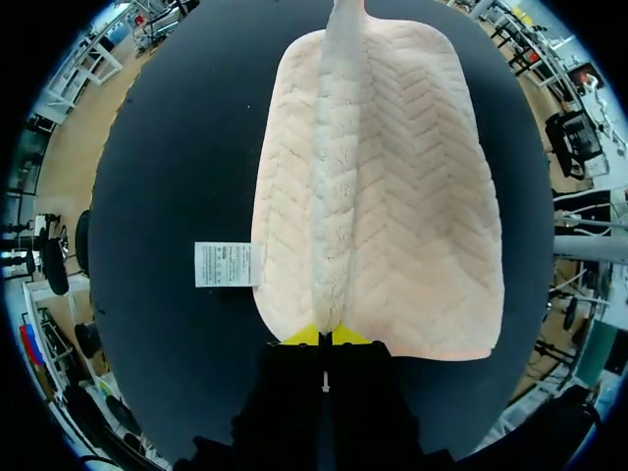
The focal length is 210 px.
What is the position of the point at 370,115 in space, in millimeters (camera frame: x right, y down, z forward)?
(34, -89, 123)

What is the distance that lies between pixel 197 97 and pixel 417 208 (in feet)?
0.712

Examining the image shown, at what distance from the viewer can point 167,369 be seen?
0.135 meters

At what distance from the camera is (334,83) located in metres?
0.104

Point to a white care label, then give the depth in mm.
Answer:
(223, 263), 123 mm

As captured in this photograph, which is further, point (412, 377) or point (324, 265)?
point (412, 377)

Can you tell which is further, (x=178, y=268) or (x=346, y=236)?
(x=178, y=268)

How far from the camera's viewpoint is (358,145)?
12.2 centimetres

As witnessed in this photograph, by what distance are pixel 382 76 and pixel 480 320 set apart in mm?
196

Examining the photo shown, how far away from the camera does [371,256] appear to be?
0.129 m

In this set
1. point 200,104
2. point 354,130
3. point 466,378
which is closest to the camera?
point 354,130

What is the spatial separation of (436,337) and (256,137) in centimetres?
19.6

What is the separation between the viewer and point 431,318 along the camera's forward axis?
12.0 centimetres

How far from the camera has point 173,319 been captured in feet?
0.451

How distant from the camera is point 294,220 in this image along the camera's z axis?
0.459 ft

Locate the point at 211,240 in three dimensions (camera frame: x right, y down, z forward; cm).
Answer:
(-8.2, -0.1, 14.0)

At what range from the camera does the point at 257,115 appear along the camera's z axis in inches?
5.54

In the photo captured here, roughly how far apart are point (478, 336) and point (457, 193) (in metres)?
0.101

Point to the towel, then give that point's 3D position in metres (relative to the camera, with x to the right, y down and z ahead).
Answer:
(392, 217), at (0.047, -0.017, 0.131)
